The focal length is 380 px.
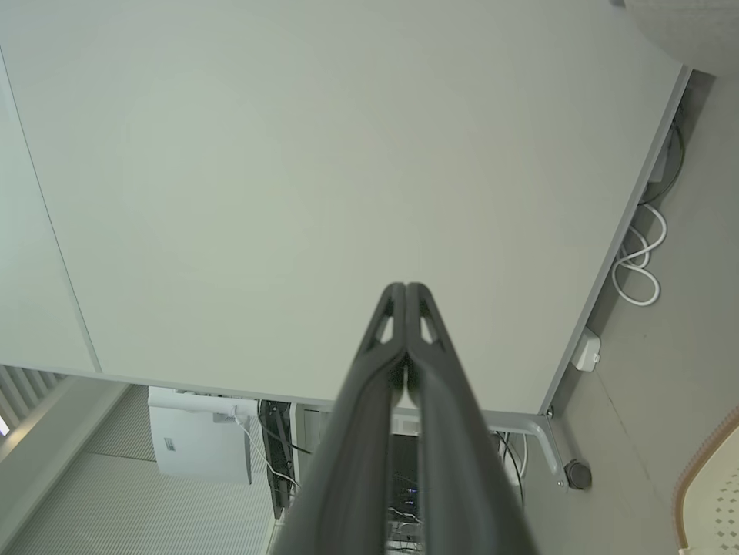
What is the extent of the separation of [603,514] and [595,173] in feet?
2.38

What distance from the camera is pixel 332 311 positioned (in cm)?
86.2

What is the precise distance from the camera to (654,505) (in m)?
0.61

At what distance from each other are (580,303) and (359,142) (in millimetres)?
579

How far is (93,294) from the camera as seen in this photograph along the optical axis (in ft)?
2.98

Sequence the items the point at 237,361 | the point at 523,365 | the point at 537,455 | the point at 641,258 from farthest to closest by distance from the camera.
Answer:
1. the point at 537,455
2. the point at 237,361
3. the point at 523,365
4. the point at 641,258

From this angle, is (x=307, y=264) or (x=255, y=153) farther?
(x=307, y=264)

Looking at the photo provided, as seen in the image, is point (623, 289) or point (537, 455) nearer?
point (623, 289)

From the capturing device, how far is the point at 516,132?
62.7 cm

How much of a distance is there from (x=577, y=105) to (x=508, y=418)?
30.43 inches

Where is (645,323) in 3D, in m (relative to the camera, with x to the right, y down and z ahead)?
(0.549, 0.092, 0.690)

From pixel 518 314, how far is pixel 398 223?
0.35 m

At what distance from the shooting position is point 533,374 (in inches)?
35.59

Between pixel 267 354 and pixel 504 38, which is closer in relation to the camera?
pixel 504 38

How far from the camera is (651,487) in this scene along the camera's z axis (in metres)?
0.62

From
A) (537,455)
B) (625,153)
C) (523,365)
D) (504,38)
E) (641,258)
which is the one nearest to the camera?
(504,38)

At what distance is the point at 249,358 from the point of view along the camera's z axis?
96.2cm

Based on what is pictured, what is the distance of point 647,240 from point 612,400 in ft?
1.17

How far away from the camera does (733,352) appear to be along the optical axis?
48.5 centimetres

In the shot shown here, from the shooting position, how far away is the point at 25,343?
102.3 centimetres

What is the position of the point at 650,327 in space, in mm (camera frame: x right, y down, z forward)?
(548, 99, 675)

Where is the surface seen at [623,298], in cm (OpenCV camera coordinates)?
(55.7, 4.7, 76.9)

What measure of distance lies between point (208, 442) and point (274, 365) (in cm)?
46.6
